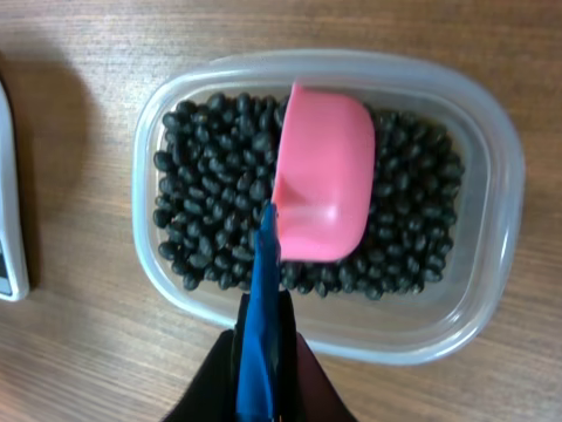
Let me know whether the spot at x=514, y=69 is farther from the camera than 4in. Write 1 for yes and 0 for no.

1

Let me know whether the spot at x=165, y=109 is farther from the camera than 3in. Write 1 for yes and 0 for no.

1

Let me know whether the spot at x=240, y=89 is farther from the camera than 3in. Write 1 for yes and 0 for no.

1

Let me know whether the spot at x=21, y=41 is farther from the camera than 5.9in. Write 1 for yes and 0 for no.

1

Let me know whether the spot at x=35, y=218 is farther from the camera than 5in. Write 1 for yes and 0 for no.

1

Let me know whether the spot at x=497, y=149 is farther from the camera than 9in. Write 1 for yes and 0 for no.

0

